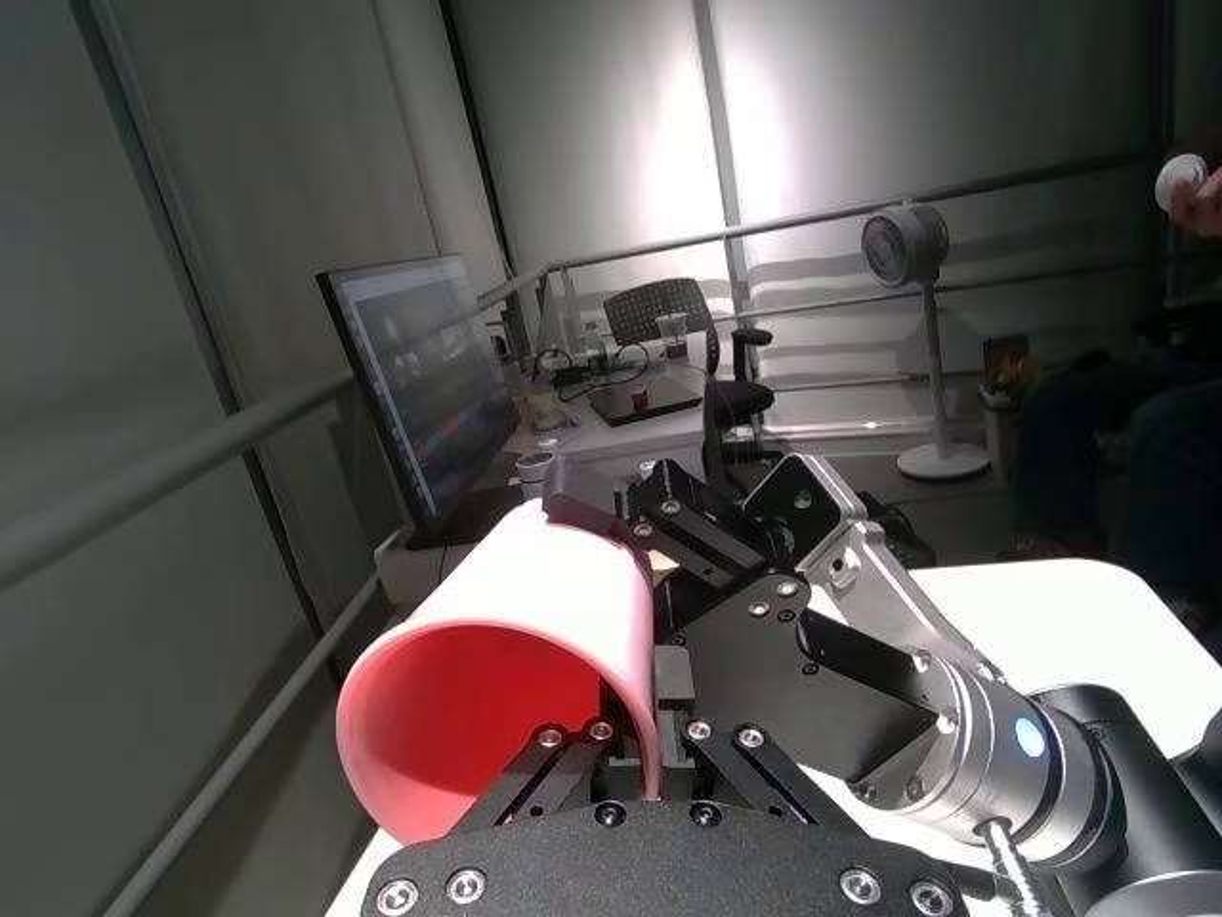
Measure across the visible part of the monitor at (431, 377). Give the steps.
True size ≈ 36.0 cm
Edges: (387, 264), (472, 483)
Size in pixels = √((472 − 387)² + (483 − 264)²) = 235 px
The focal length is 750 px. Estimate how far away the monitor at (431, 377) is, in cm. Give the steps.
Depth = focal length × true size / size in pixels = 750 × 36.0 / 235 = 114.9 cm
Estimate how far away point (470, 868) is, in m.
0.10
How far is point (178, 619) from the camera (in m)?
1.06
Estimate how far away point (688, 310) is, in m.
2.96
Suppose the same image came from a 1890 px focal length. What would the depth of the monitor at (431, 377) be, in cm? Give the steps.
Depth = focal length × true size / size in pixels = 1890 × 36.0 / 235 = 289.5 cm
